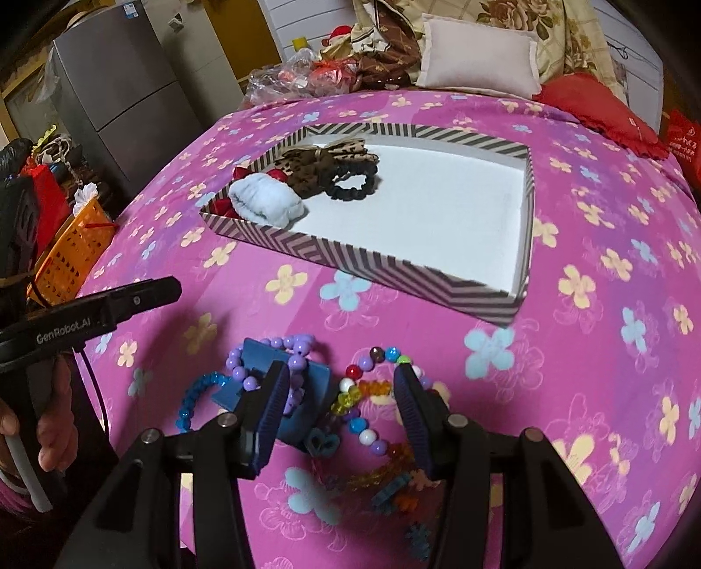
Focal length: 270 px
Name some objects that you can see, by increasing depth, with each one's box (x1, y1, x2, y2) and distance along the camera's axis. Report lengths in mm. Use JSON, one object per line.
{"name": "multicolored bead bracelet", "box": [176, 334, 315, 432], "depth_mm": 145}
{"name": "striped shallow box", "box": [200, 123, 535, 326], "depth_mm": 146}
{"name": "multicolored bead bracelet", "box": [330, 346, 432, 456], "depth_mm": 152}
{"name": "blue bead bracelet", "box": [176, 372, 231, 432], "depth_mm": 172}
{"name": "white fluffy scrunchie", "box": [228, 173, 305, 228], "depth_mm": 251}
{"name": "brown hair scrunchie", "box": [274, 139, 379, 199], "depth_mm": 284}
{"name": "black hair scrunchie", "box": [319, 160, 378, 201], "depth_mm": 286}

